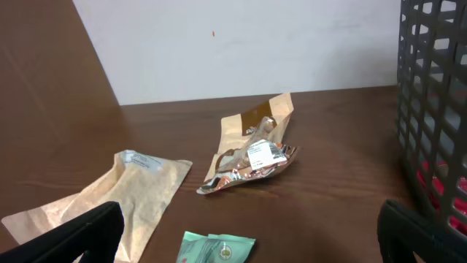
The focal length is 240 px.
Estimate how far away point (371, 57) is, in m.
0.534
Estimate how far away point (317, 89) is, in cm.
59.7
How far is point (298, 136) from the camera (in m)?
0.440
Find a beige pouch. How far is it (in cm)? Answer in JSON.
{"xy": [140, 183], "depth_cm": 34.8}
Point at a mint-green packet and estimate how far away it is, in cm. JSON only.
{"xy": [214, 248], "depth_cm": 23.2}
